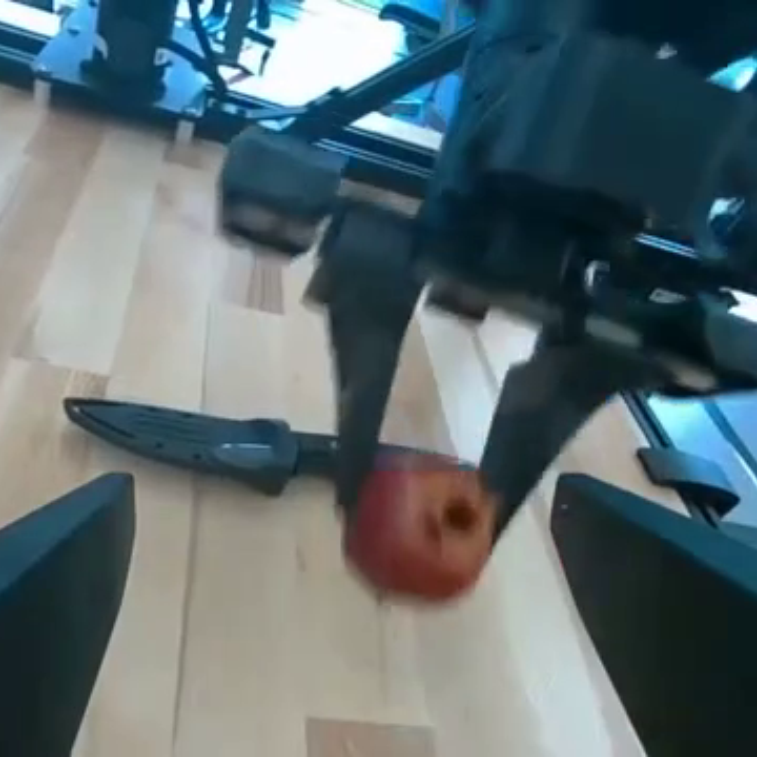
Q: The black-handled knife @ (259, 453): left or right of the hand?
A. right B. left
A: B
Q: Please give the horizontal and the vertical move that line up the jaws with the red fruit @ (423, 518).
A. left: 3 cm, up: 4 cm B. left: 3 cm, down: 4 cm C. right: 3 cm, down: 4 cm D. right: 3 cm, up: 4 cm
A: C
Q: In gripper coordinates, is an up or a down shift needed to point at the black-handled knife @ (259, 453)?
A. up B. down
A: B
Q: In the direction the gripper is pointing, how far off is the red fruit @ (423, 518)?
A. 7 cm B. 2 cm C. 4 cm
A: A
